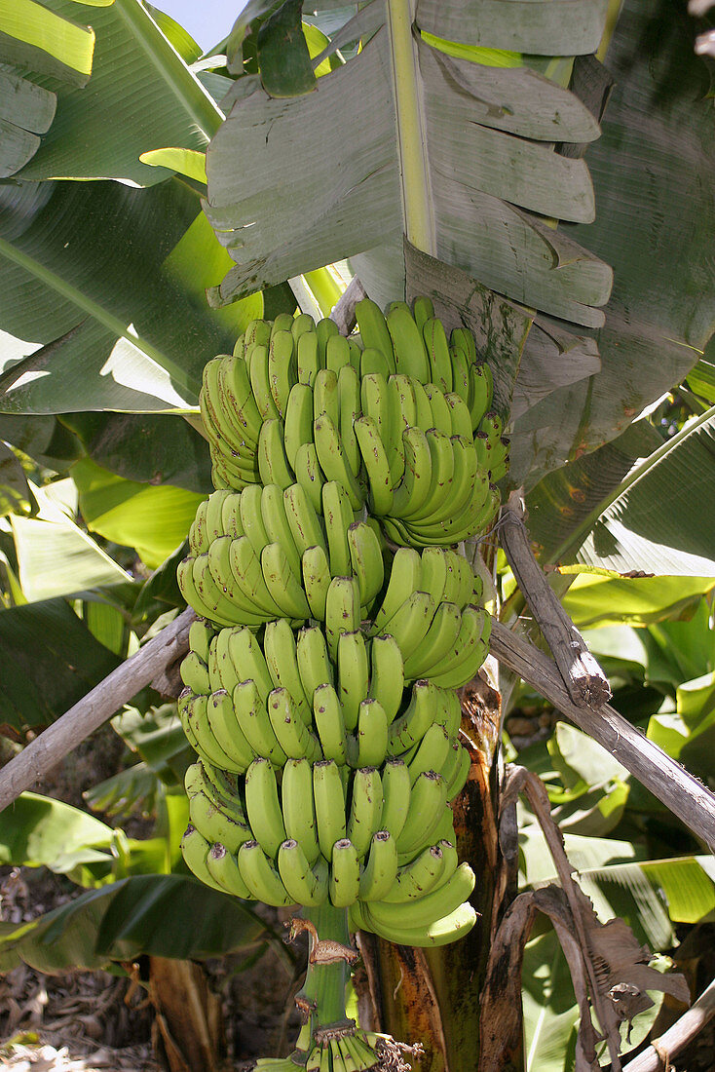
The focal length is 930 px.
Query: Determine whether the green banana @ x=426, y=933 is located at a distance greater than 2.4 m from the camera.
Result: no
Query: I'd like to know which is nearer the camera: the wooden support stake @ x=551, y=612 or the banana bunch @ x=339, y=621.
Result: the banana bunch
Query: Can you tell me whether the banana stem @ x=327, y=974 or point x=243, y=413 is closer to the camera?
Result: the banana stem @ x=327, y=974
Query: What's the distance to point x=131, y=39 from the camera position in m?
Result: 1.74 m
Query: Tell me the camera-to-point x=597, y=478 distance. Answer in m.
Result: 2.05 m
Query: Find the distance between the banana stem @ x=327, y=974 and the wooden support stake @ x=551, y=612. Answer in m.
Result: 0.67 m
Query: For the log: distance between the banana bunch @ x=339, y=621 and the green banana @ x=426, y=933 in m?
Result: 0.46 m
